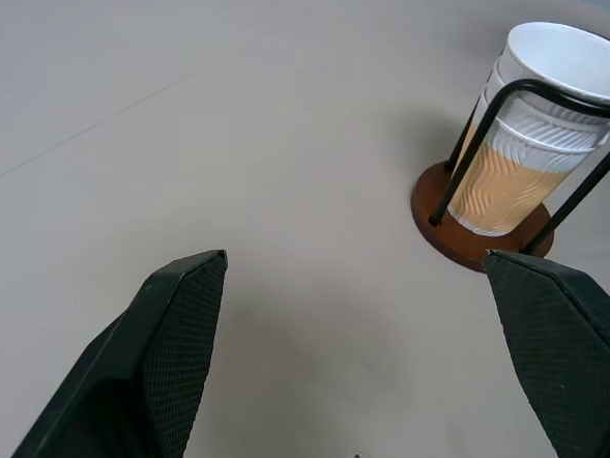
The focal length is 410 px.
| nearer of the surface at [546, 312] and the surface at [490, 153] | the surface at [546, 312] |
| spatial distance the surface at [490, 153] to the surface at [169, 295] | 20.7 cm |
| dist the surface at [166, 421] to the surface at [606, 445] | 6.9 cm |
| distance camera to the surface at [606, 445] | 6.1 cm |
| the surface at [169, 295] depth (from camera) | 7.1 cm |
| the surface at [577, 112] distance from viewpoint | 18.8 cm |
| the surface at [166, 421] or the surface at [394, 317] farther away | the surface at [394, 317] |
